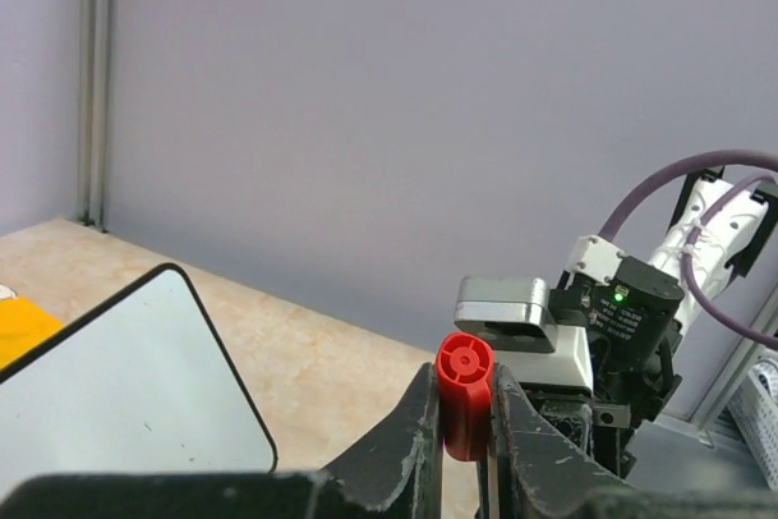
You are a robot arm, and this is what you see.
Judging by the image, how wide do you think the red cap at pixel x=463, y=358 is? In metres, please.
Approx. 0.011 m
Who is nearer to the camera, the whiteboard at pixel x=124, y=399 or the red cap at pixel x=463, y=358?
The red cap
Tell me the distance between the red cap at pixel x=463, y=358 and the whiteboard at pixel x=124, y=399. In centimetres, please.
Approx. 32.3 cm
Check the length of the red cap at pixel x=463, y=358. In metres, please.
Approx. 0.030 m
